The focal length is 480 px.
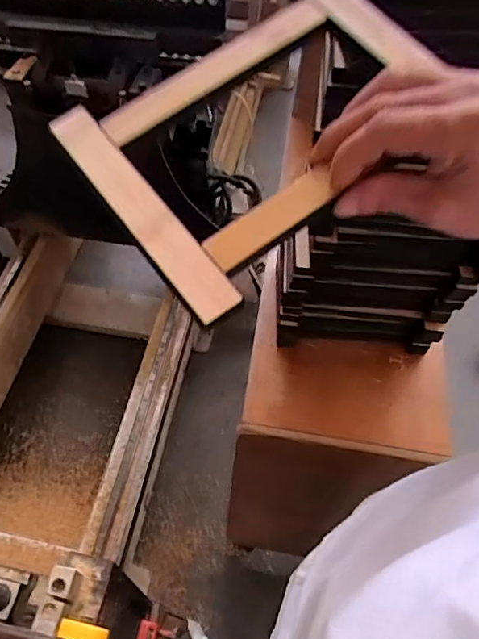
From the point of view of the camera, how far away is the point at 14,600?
1.761 feet

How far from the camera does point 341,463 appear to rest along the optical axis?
29.69 inches

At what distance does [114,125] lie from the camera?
1.044 feet

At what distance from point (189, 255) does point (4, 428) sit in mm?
1594

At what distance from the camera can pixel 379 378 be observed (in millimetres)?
772

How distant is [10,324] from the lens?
161.4 cm

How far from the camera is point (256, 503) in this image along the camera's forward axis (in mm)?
1000

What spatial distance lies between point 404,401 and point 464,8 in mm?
505

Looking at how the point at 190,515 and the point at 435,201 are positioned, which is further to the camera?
the point at 190,515

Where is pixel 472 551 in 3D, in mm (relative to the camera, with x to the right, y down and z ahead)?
(101, 102, 212)

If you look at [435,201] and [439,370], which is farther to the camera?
[439,370]

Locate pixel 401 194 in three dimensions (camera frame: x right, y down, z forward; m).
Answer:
(0.093, -0.070, 0.292)

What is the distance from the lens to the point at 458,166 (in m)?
0.264

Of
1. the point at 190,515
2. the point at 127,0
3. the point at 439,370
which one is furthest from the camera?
the point at 190,515

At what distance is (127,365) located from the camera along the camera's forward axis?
5.903ft

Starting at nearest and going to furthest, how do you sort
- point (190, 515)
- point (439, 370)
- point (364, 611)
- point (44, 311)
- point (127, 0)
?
point (364, 611) → point (439, 370) → point (127, 0) → point (190, 515) → point (44, 311)

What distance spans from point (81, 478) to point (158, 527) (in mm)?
311

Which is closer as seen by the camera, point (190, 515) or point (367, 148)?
point (367, 148)

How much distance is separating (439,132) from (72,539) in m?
1.477

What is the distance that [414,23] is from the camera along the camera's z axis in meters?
0.442

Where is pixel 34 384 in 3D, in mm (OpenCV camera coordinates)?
(-764, 244, 1721)

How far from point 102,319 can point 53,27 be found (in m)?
0.980

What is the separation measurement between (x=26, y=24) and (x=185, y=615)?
1653mm
